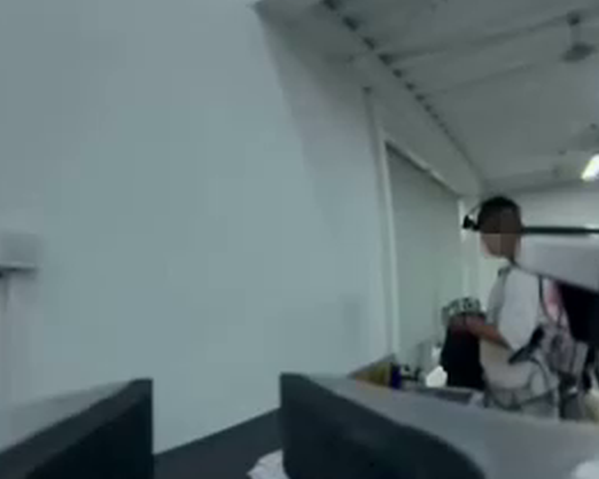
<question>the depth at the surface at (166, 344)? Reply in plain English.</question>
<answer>The surface at (166, 344) sits about 0.90 meters away.</answer>
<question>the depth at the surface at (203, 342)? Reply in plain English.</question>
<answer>The surface at (203, 342) sits about 1.01 meters away.</answer>
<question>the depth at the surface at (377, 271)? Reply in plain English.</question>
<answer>The surface at (377, 271) sits about 2.11 meters away.</answer>
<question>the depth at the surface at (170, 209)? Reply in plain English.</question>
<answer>The surface at (170, 209) sits about 0.94 meters away.</answer>
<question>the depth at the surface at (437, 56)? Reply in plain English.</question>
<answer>The surface at (437, 56) sits about 2.28 meters away.</answer>
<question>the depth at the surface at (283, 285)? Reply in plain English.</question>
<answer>The surface at (283, 285) sits about 1.35 meters away.</answer>
